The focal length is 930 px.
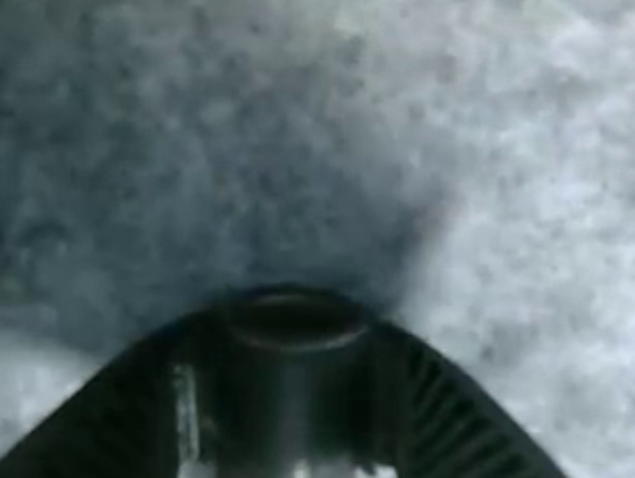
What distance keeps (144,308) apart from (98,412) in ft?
0.082

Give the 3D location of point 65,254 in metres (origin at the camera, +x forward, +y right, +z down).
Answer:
(0.124, -0.033, 0.002)

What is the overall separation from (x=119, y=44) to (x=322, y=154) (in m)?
0.029

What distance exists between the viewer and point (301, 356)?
0.344ft

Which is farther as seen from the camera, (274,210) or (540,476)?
(274,210)

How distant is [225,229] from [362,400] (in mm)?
29

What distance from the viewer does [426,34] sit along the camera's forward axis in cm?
11.4

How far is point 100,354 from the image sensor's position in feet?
0.420

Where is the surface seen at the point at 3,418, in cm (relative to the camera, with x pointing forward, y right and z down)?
(13.1, -4.3, 2.4)

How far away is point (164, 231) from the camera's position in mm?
123

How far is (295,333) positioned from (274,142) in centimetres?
2.6

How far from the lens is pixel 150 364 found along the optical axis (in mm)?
110

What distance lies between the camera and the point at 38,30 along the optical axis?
11.5 cm

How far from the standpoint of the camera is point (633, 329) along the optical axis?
0.123 metres

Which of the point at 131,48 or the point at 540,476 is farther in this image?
the point at 131,48

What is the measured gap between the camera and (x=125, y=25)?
0.378 ft

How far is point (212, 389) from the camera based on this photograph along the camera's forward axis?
4.42 inches

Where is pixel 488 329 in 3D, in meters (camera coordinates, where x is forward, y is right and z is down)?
(0.124, 0.023, 0.012)

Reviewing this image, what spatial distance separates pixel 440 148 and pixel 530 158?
0.037 feet
